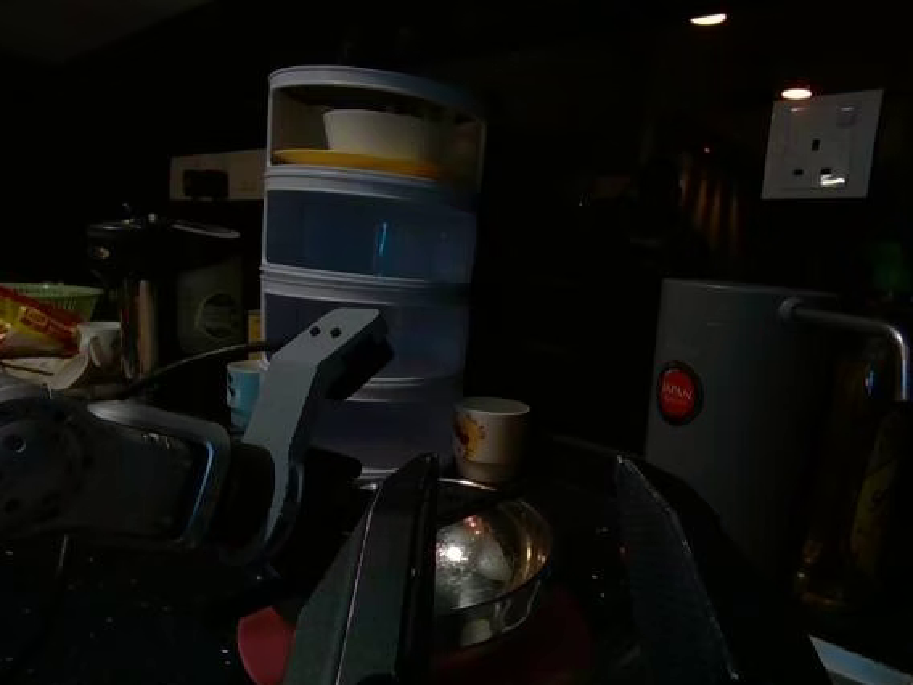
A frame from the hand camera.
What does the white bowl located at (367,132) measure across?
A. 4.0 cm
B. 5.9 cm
A

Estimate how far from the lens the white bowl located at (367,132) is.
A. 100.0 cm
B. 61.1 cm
B

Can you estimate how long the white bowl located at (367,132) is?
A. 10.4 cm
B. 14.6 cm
A

